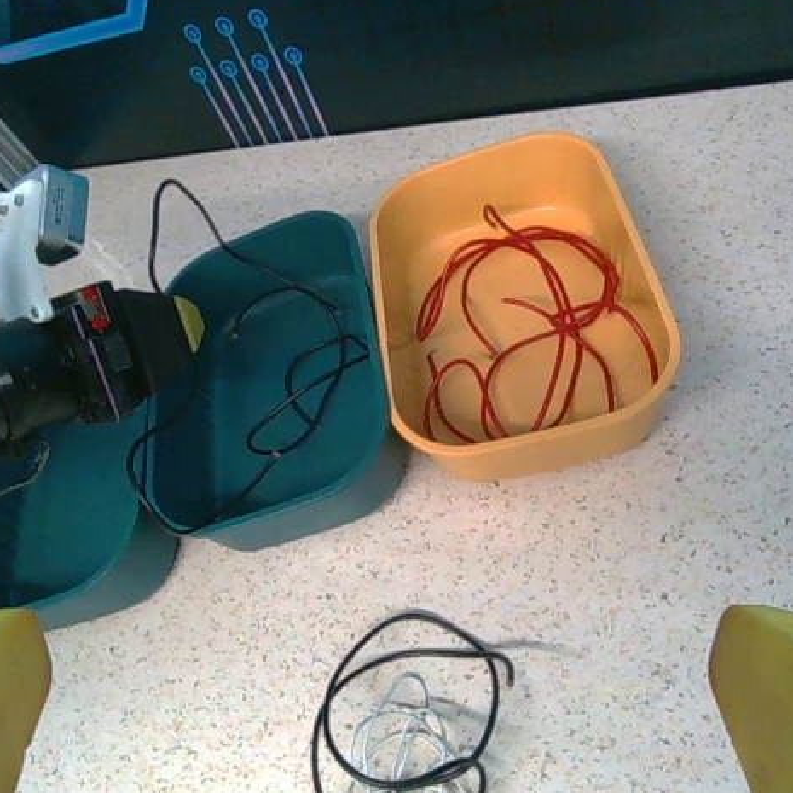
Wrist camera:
### How far in front of the end effector tip, along its axis, is the teal tray @ x=362, y=469?
A: 24 cm
B: 43 cm
A

